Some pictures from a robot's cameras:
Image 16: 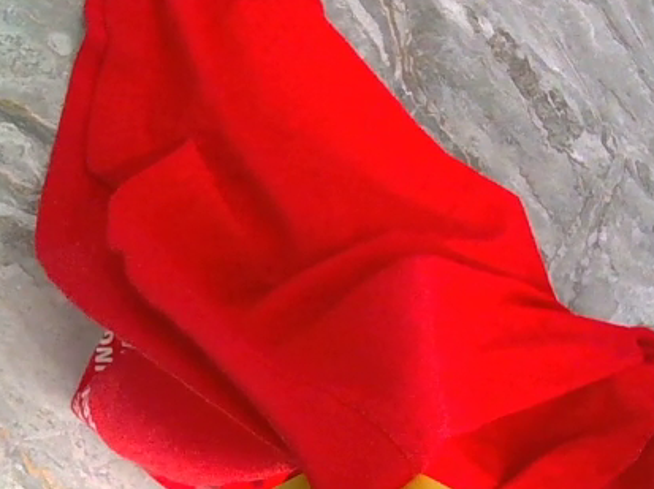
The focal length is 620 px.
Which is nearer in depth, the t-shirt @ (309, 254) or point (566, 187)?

the t-shirt @ (309, 254)

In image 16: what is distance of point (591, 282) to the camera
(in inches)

approx. 19.9 in

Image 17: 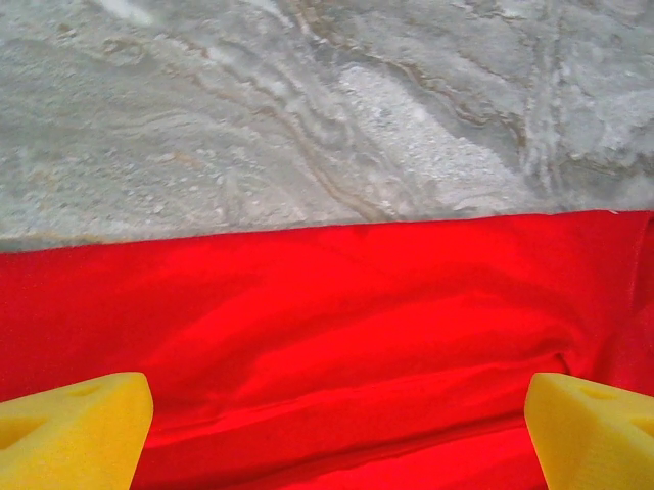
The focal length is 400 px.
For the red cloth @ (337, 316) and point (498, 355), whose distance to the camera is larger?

point (498, 355)

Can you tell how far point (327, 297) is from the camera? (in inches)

approx. 9.6 in

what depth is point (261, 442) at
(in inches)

approx. 8.8 in

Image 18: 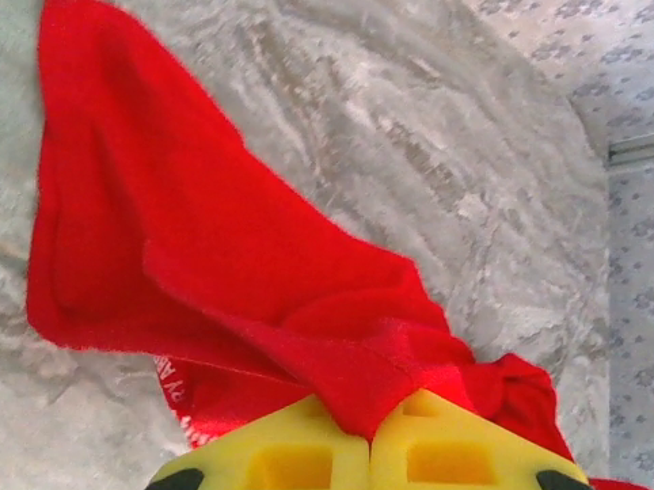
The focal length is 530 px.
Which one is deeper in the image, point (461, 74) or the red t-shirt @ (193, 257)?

point (461, 74)

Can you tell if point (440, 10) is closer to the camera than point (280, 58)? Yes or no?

no

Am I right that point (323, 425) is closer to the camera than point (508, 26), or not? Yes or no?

yes

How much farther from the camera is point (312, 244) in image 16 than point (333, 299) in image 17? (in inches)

1.8 in

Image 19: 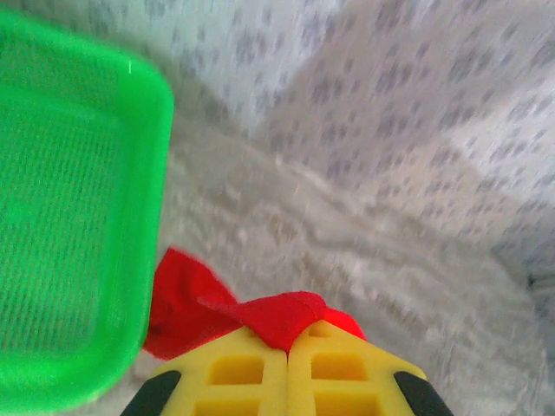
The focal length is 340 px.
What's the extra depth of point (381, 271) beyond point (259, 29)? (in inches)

approx. 7.9 in

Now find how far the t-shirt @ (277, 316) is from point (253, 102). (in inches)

approx. 18.0 in

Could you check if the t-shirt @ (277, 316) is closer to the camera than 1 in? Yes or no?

no

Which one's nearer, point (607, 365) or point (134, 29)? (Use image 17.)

point (134, 29)

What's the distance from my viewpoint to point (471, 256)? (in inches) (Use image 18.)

approx. 21.7 in

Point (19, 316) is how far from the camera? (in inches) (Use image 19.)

approx. 13.3 in

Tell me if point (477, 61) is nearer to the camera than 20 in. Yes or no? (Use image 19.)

yes

